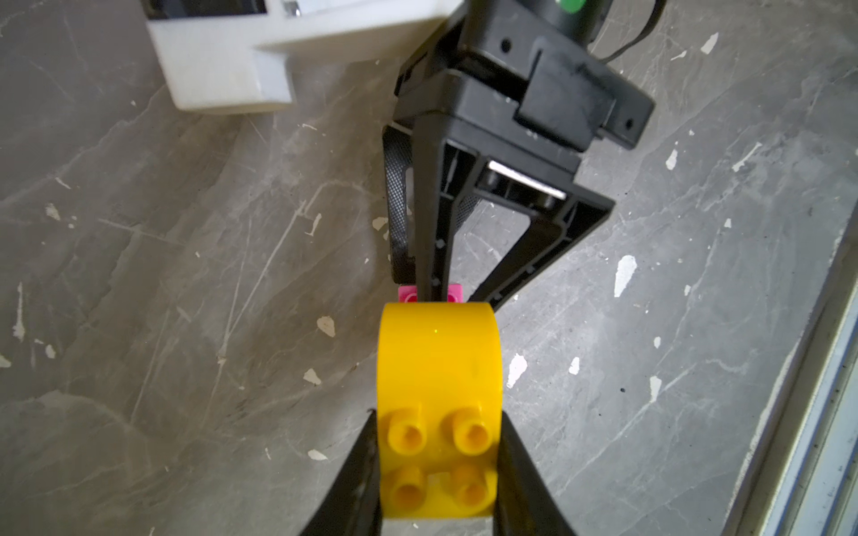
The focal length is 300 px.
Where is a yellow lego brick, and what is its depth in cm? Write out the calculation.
Position in the image: (439, 370)
Edge pixels: (377, 410), (502, 410)
Size in pixels = 502 - 377 = 125 px
Actual size: about 3.0 cm
Distance from the camera = focal length * actual size / size in pixels = 300 * 3.0 / 125 = 7.2 cm
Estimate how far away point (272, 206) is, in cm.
18.1
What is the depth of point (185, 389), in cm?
17.6
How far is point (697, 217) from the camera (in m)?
0.197
